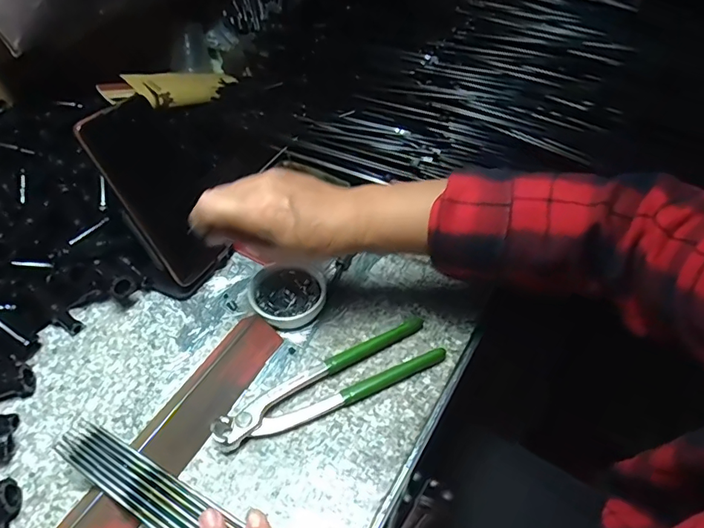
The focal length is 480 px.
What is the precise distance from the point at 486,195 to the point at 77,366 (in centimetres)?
38.1

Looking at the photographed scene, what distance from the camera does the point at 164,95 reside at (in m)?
0.612

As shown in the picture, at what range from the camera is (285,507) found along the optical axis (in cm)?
34.5

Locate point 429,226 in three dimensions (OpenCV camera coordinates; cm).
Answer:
(5.7, -2.8, 35.5)

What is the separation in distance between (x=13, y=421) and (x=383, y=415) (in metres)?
0.298

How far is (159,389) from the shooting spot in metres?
0.416

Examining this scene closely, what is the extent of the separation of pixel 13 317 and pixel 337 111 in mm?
383

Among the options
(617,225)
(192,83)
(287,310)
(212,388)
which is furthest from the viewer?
(192,83)

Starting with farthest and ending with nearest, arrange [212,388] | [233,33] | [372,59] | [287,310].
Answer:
[233,33], [372,59], [287,310], [212,388]

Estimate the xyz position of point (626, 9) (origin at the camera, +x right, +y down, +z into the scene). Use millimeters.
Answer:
(318, -294, 560)

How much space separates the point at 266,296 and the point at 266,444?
0.474ft

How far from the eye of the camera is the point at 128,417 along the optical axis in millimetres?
398

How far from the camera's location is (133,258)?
0.482m

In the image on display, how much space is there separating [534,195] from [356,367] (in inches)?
8.05

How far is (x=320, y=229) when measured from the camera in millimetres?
358

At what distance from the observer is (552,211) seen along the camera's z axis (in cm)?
33.1

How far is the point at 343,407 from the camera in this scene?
0.394m

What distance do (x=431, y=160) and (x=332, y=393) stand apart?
257mm

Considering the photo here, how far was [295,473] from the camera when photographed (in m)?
0.361

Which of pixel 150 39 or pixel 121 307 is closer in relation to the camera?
pixel 121 307

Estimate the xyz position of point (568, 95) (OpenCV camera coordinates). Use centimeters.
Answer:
(22.3, -17.3, 49.9)

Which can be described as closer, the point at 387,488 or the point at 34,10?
the point at 387,488
